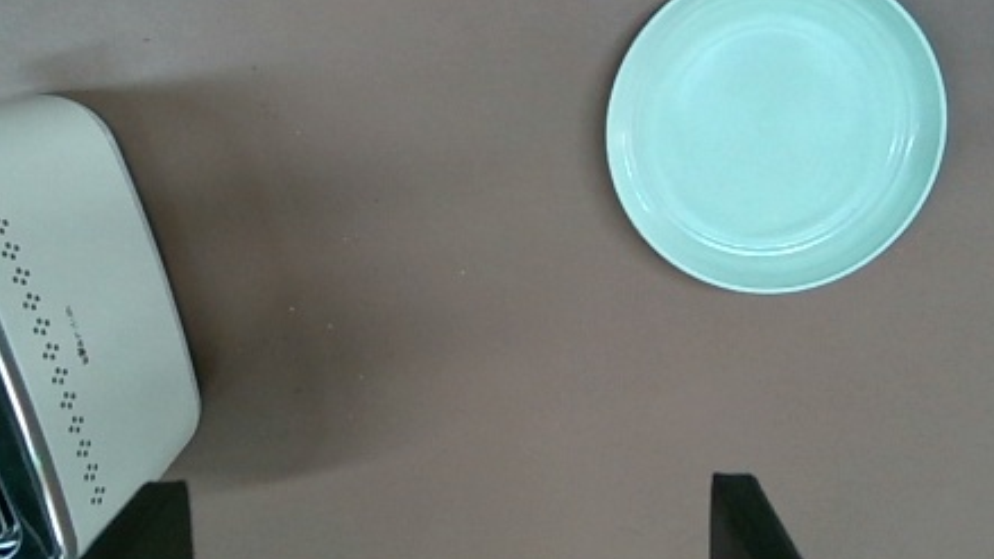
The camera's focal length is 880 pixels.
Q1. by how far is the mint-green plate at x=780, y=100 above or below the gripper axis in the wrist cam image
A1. Up: 2.7 inches

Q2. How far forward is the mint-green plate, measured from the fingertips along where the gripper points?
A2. About 14.6 inches

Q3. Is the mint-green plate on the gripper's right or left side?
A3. Right

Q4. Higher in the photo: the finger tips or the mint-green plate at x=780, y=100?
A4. The mint-green plate at x=780, y=100

